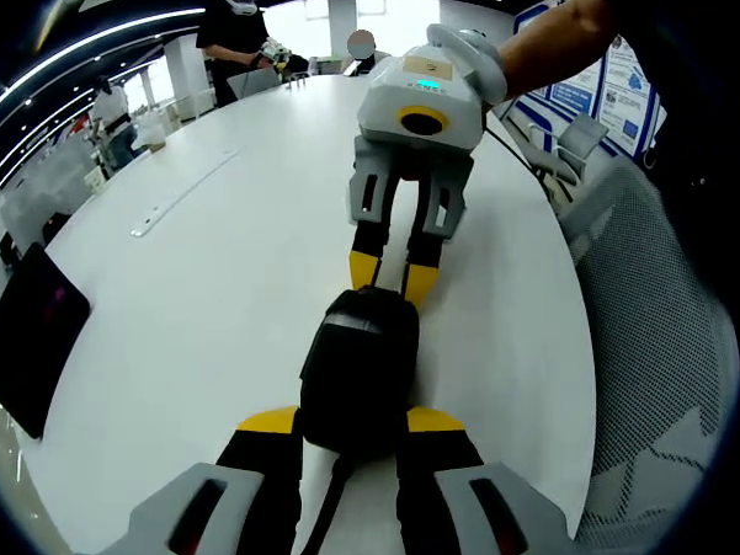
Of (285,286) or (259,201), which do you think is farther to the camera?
(259,201)

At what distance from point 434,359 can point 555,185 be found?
270.2 cm

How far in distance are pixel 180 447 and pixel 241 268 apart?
0.591 ft

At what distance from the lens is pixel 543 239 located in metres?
0.286

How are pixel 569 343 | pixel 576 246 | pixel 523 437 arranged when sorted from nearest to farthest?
pixel 523 437
pixel 569 343
pixel 576 246

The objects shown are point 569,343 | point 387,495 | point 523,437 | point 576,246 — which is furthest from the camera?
point 576,246

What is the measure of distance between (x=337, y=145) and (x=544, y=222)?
1.238ft

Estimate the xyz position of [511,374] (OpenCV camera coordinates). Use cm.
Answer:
(11.6, 7.7, 17.9)

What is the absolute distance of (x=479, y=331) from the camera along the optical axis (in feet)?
0.669

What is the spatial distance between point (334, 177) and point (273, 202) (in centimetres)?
9.6

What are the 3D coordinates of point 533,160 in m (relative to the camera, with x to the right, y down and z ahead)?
(1.017, -0.730, 1.260)

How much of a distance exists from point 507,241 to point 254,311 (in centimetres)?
28.2

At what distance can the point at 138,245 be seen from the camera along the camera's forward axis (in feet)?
0.891

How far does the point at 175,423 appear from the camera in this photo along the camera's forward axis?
137 mm

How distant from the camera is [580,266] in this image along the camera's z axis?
11.08 inches

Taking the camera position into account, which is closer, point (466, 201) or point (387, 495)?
point (387, 495)

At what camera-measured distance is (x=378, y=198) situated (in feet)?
0.580

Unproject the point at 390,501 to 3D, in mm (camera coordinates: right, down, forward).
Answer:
(15, 138, 117)

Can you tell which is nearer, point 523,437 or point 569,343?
point 523,437

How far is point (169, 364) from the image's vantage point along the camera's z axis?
0.169 metres

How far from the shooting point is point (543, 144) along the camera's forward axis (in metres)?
2.318

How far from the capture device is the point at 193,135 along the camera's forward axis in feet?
2.023

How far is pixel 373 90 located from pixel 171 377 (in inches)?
9.99
